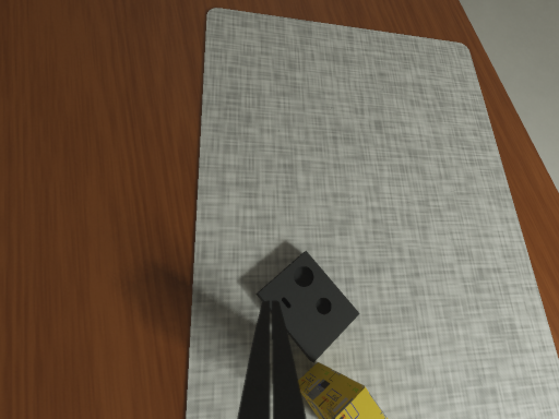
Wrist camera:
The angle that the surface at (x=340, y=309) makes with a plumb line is 90 degrees.
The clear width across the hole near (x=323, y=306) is 1.7 centimeters.
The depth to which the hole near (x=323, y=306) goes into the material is 0.8 centimeters.
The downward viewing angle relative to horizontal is 69 degrees.
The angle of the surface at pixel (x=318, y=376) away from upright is 0 degrees.
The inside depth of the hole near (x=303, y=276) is 0.8 centimeters.
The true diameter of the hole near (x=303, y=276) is 2.2 centimeters.
